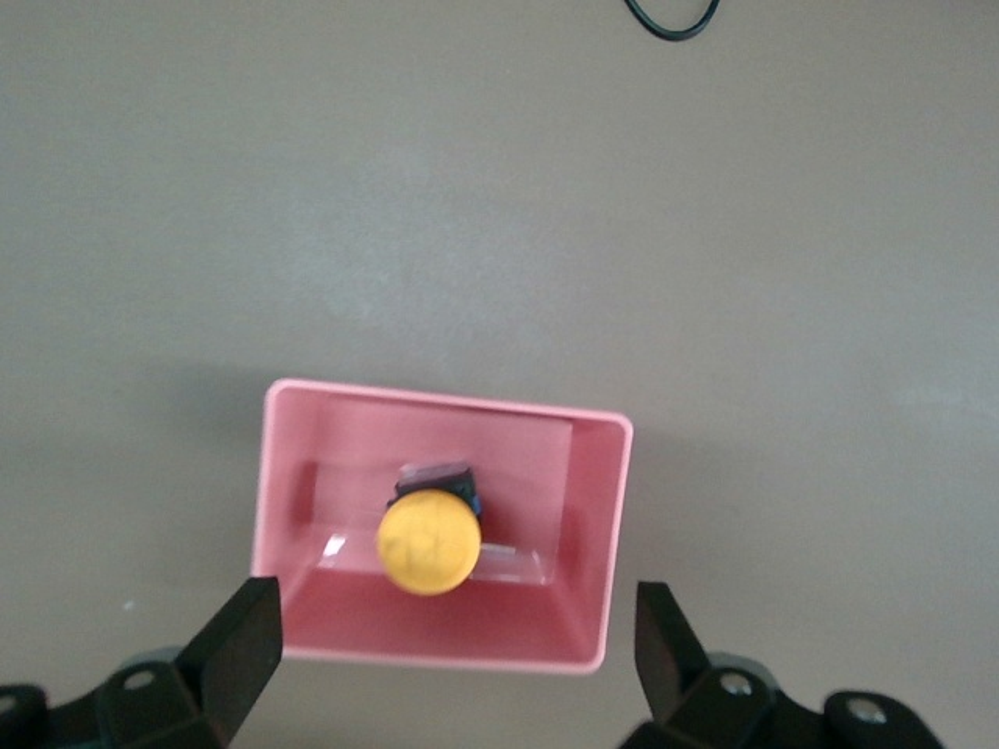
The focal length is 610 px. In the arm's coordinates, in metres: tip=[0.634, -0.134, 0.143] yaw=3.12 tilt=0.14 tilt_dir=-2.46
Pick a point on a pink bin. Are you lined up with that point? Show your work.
Pink bin: pixel (528, 612)
Going straight down, the gripper lands at: (455, 531)
Offset right in the image ≈ 0.037 m
Offset up in the image ≈ -0.059 m
Image right, in the arm's axes = (cos(yaw), sin(yaw)) = (cos(3.12), sin(3.12)) = (-1.000, 0.022)
Image up, in the arm's axes = (-sin(yaw), cos(yaw)) = (-0.022, -1.000)
Move = offset right × image right + offset up × image up = 0.037 × (-1.000, 0.022) + (-0.059) × (-0.022, -1.000) = (-0.036, 0.060) m
Target = tip + move = (0.634, -0.134) + (-0.036, 0.060) = (0.598, -0.074) m
Distance to move = √((-0.036)² + 0.060²) = 0.070 m
Lined up (within 0.02 m)? 0.070 ≥ 0.02, so no
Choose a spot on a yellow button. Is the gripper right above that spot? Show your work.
Yellow button: pixel (428, 531)
Going straight down, the gripper lands at: (455, 531)
Offset right in the image ≈ -0.010 m
Offset up in the image ≈ 0.001 m
Image right, in the arm's axes = (cos(yaw), sin(yaw)) = (cos(3.12), sin(3.12)) = (-1.000, 0.022)
Image up, in the arm's axes = (-sin(yaw), cos(yaw)) = (-0.022, -1.000)
Move = offset right × image right + offset up × image up = -0.010 × (-1.000, 0.022) + 0.001 × (-0.022, -1.000) = (0.010, -0.001) m
Target = tip + move = (0.634, -0.134) + (0.010, -0.001) = (0.644, -0.135) m
Distance to move = √(0.010² + (-0.001)²) = 0.010 m
Lined up (within 0.02 m)? 0.010 < 0.02, so yes
